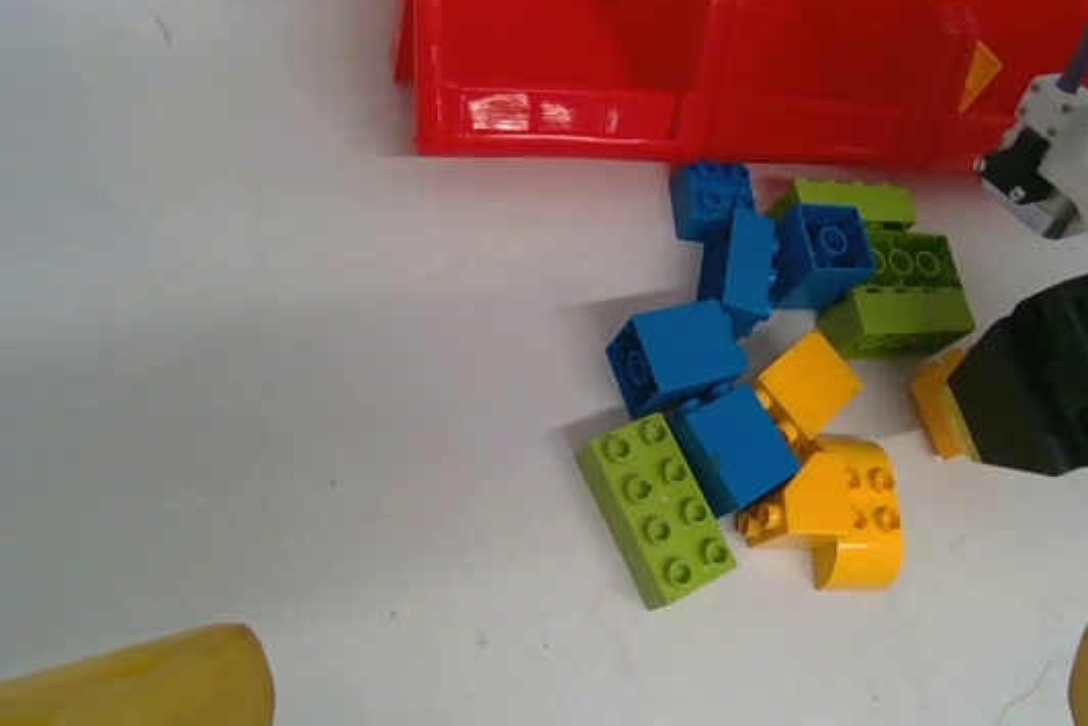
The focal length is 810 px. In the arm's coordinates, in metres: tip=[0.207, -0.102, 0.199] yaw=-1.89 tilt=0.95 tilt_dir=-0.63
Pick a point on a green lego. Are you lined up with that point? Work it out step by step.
Green lego: pixel (884, 207)
Spot straight below the gripper: (439, 711)
Gap right in the image ≈ 0.175 m
Gap up in the image ≈ 0.213 m
Image right, in the arm's axes = (cos(yaw), sin(yaw)) = (cos(-1.89), sin(-1.89)) = (-0.314, -0.949)
Image up, in the arm's axes = (-sin(yaw), cos(yaw)) = (0.949, -0.314)
Move = gap right × image right + gap up × image up = 0.175 × (-0.314, -0.949) + 0.213 × (0.949, -0.314) = (0.147, -0.233) m
New position = tip + move = (0.207, -0.102) + (0.147, -0.233) = (0.354, -0.335) m
Distance to move = √(0.147² + (-0.233)²) = 0.275 m
Lined up (within 0.02 m)? 0.275 ≥ 0.02, so no
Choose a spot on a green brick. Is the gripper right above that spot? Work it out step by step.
Green brick: pixel (665, 530)
Spot straight below the gripper: (439, 711)
Gap right in the image ≈ 0.068 m
Gap up in the image ≈ 0.057 m
Image right, in the arm's axes = (cos(yaw), sin(yaw)) = (cos(-1.89), sin(-1.89)) = (-0.314, -0.949)
Image up, in the arm's axes = (-sin(yaw), cos(yaw)) = (0.949, -0.314)
Move = gap right × image right + gap up × image up = 0.068 × (-0.314, -0.949) + 0.057 × (0.949, -0.314) = (0.033, -0.082) m
New position = tip + move = (0.207, -0.102) + (0.033, -0.082) = (0.240, -0.184) m
Distance to move = √(0.033² + (-0.082)²) = 0.088 m
Lined up (within 0.02 m)? 0.088 ≥ 0.02, so no
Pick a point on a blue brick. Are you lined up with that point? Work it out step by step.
Blue brick: pixel (669, 354)
Spot straight below the gripper: (439, 711)
Gap right in the image ≈ 0.067 m
Gap up in the image ≈ 0.120 m
Image right, in the arm's axes = (cos(yaw), sin(yaw)) = (cos(-1.89), sin(-1.89)) = (-0.314, -0.949)
Image up, in the arm's axes = (-sin(yaw), cos(yaw)) = (0.949, -0.314)
Move = gap right × image right + gap up × image up = 0.067 × (-0.314, -0.949) + 0.120 × (0.949, -0.314) = (0.093, -0.101) m
New position = tip + move = (0.207, -0.102) + (0.093, -0.101) = (0.300, -0.203) m
Distance to move = √(0.093² + (-0.101)²) = 0.137 m
Lined up (within 0.02 m)? 0.137 ≥ 0.02, so no
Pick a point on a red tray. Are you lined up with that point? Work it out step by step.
Red tray: pixel (606, 17)
Spot straight below the gripper: (439, 711)
Gap right in the image ≈ 0.044 m
Gap up in the image ≈ 0.302 m
Image right, in the arm's axes = (cos(yaw), sin(yaw)) = (cos(-1.89), sin(-1.89)) = (-0.314, -0.949)
Image up, in the arm's axes = (-sin(yaw), cos(yaw)) = (0.949, -0.314)
Move = gap right × image right + gap up × image up = 0.044 × (-0.314, -0.949) + 0.302 × (0.949, -0.314) = (0.273, -0.137) m
New position = tip + move = (0.207, -0.102) + (0.273, -0.137) = (0.480, -0.239) m
Distance to move = √(0.273² + (-0.137)²) = 0.305 m
Lined up (within 0.02 m)? 0.305 ≥ 0.02, so no
